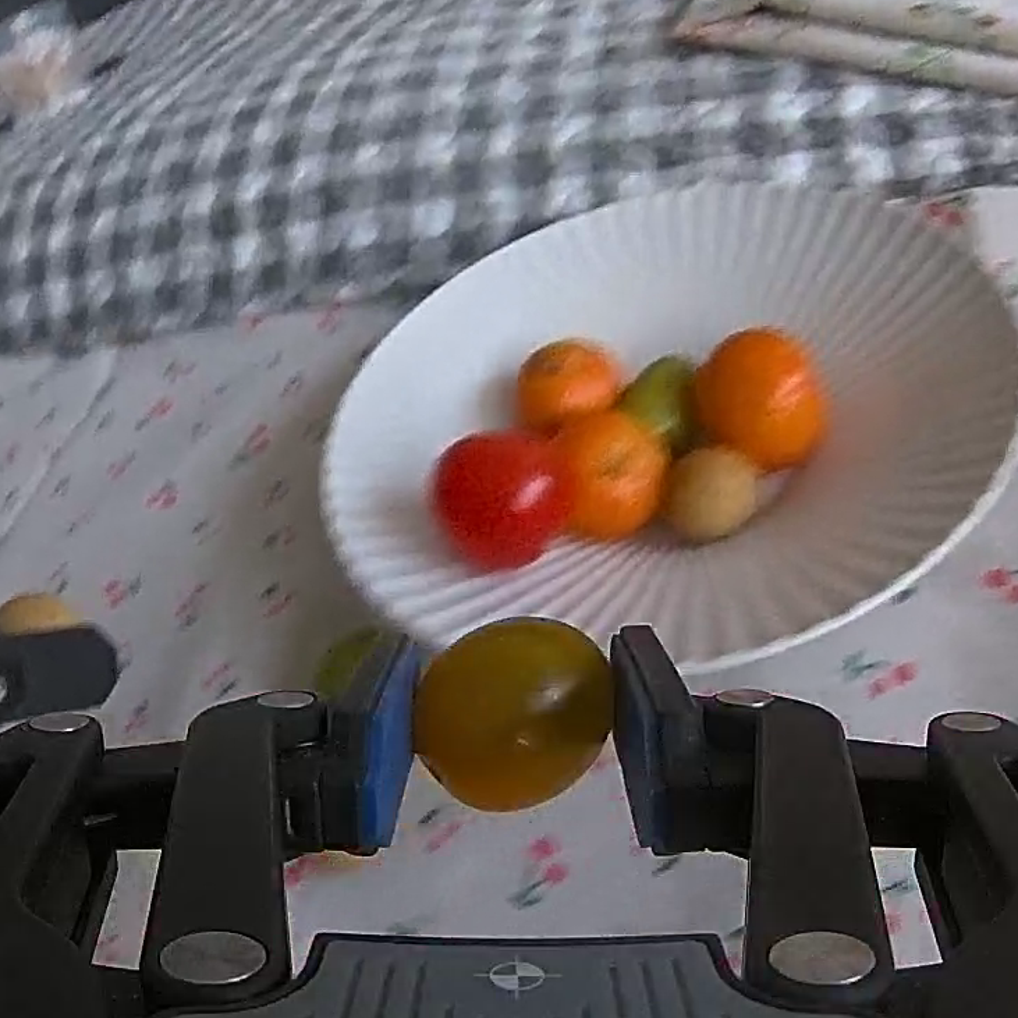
Query: Would the olive-yellow tomato at pixel x=515, y=713 go between two walls 5 centimetres apart?
Result: Yep.
Query: Now determine: the olive-yellow tomato at pixel x=515, y=713 or the bowl at pixel x=937, y=307, which is farther from the camera?
Result: the bowl
